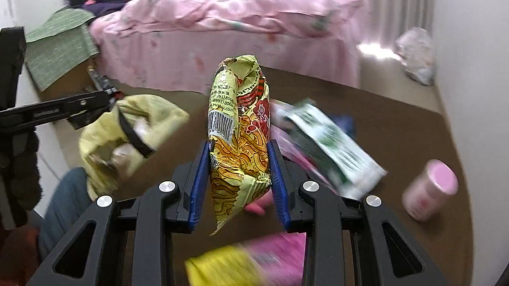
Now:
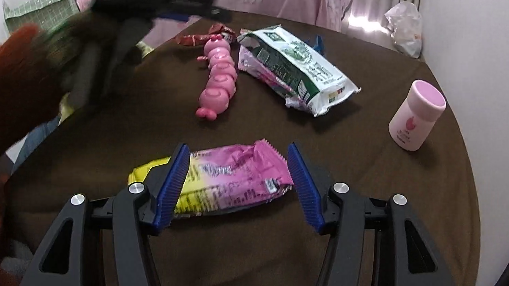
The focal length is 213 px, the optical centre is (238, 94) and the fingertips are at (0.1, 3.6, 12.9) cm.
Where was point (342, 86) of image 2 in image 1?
[369, 171]
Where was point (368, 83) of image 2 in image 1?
[389, 154]
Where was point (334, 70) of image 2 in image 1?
[362, 154]
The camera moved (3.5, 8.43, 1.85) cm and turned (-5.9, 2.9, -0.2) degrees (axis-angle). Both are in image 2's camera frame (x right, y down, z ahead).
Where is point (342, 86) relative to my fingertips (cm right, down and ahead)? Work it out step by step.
In image 1: (369, 171)
Lens distortion: too large to triangulate
Depth by eye ≈ 22.3 cm
Right of the camera ≈ 11.9 cm
Down from the camera ≈ -0.9 cm
Offset = (right, down, depth) - fingertips = (11.9, -0.9, 22.3) - (0.1, 3.6, 12.9) = (11.8, -4.5, 9.4) cm
Between the fingers? no
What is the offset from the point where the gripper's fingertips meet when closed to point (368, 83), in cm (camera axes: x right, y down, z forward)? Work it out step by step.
In image 1: (389, 154)
Lens distortion: too large to triangulate
Depth by eye ≈ 27.6 cm
Right of the camera ≈ 19.6 cm
Down from the camera ≈ -1.6 cm
Offset = (right, down, depth) - fingertips = (19.6, -1.6, 27.6) - (0.1, 3.6, 12.9) = (19.5, -5.2, 14.7) cm
Between the fingers? no
